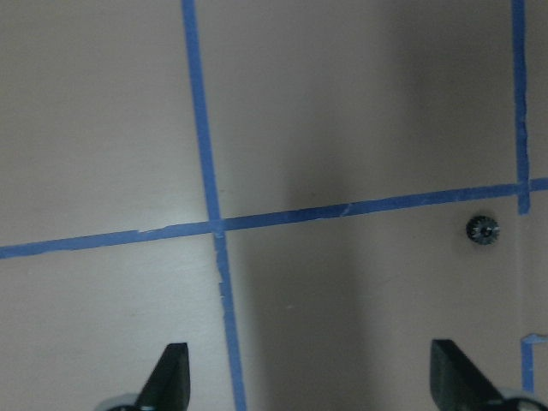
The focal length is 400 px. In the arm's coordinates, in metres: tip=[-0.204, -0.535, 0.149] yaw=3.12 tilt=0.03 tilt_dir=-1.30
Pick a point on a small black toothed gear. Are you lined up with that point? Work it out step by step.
Small black toothed gear: at (482, 229)
Where the gripper would land: (294, 260)
Error right in the image ≈ 0.149 m
Error up in the image ≈ 0.023 m
Image right, in the arm's axes = (cos(yaw), sin(yaw)) = (cos(3.12), sin(3.12)) = (-1.000, 0.022)
Image up, in the arm's axes = (-sin(yaw), cos(yaw)) = (-0.022, -1.000)
Move = error right · image right + error up · image up = 0.149 · (-1.000, 0.022) + 0.023 · (-0.022, -1.000) = (-0.150, -0.020) m
Goal = tip + move = (-0.204, -0.535) + (-0.150, -0.020) = (-0.354, -0.555) m
Length of the move = √((-0.150)² + (-0.020)²) = 0.151 m
Lined up (within 0.02 m)? 0.151 ≥ 0.02, so no
